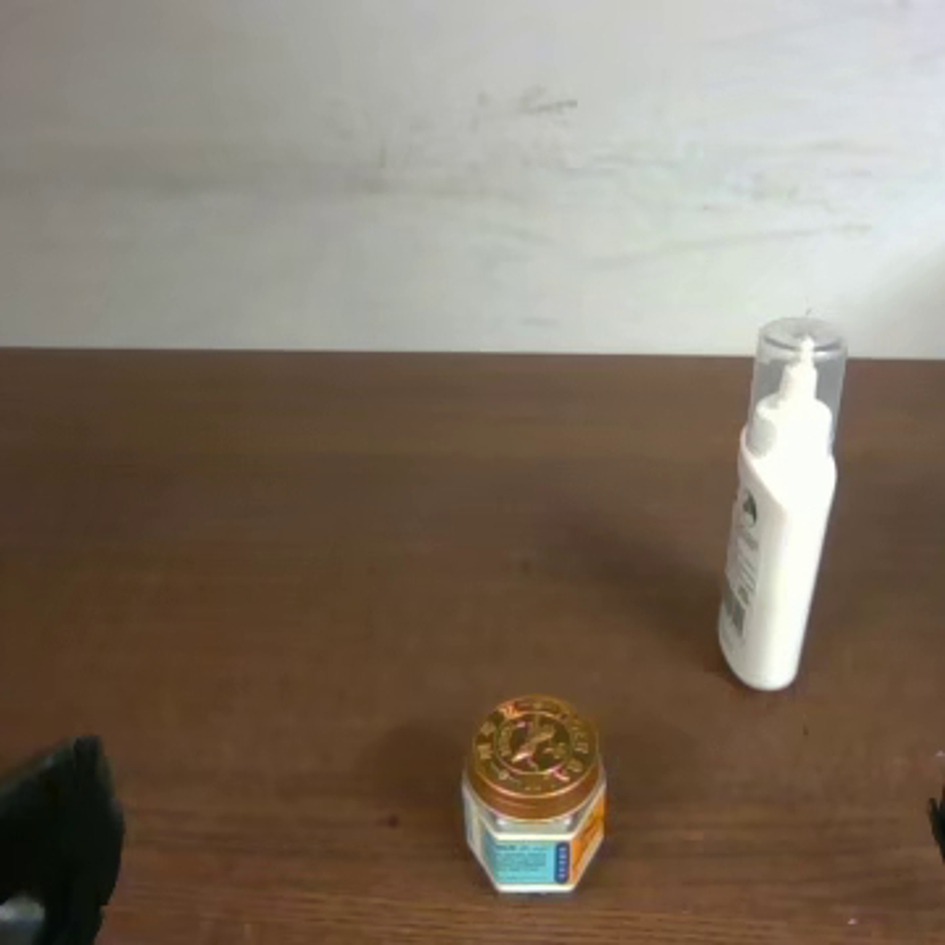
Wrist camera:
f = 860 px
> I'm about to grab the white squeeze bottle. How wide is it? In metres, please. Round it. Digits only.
0.03
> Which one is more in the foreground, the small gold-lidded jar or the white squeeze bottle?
small gold-lidded jar
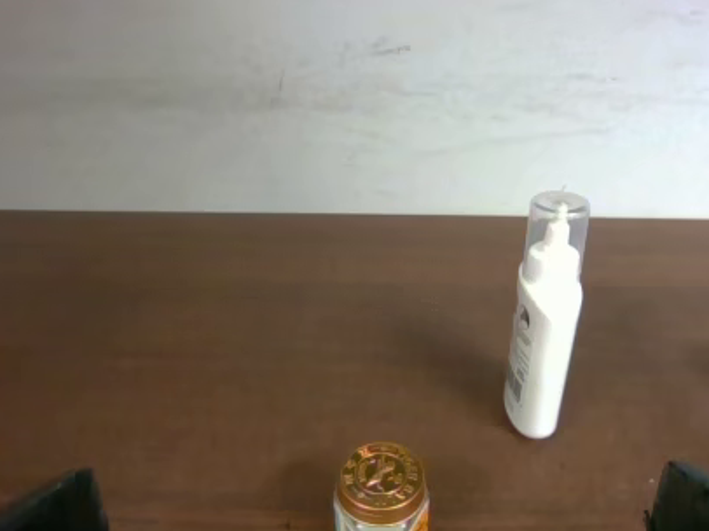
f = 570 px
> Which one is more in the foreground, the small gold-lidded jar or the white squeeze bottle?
small gold-lidded jar
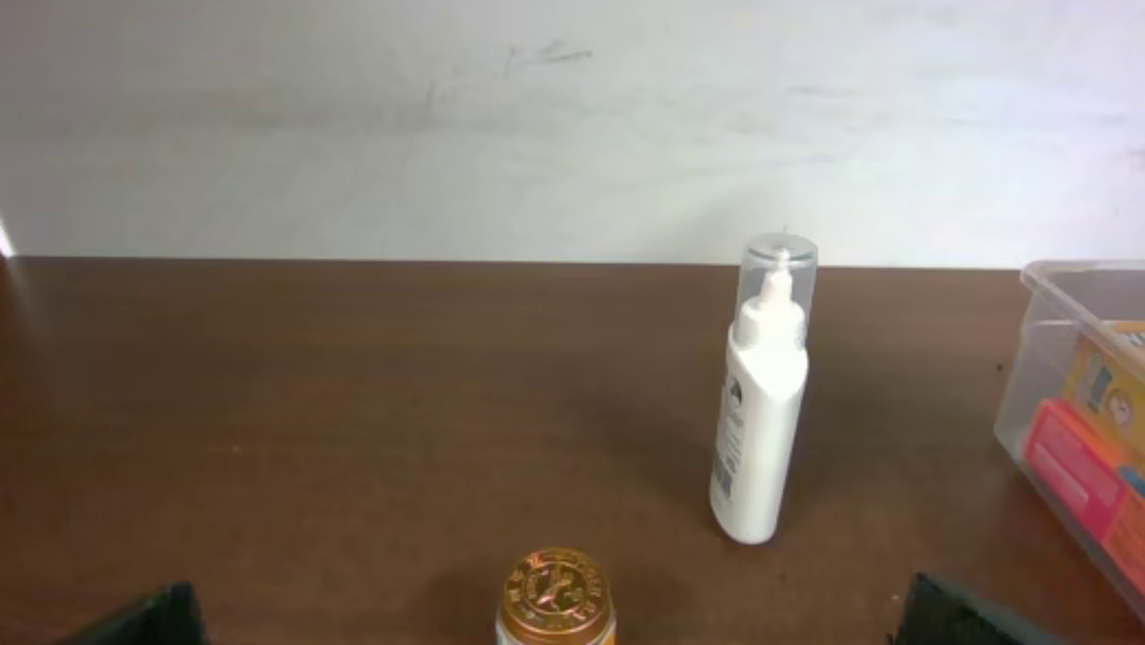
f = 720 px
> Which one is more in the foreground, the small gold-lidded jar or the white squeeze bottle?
small gold-lidded jar
